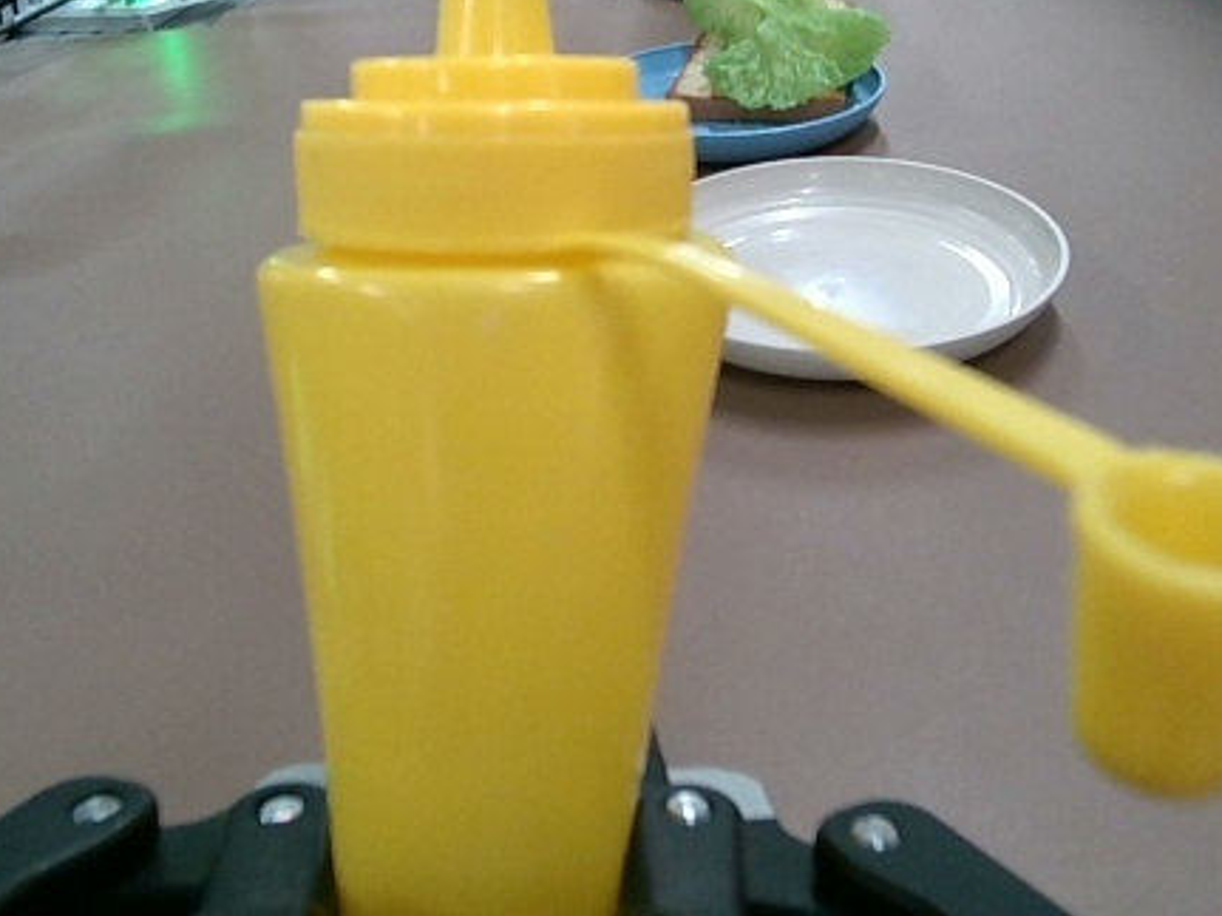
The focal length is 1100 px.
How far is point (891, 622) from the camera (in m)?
0.33
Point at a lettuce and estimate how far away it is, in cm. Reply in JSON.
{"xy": [798, 43], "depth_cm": 69.1}
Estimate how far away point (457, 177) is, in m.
0.09
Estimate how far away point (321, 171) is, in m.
0.09
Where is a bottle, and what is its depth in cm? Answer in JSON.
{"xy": [494, 395], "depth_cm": 8.9}
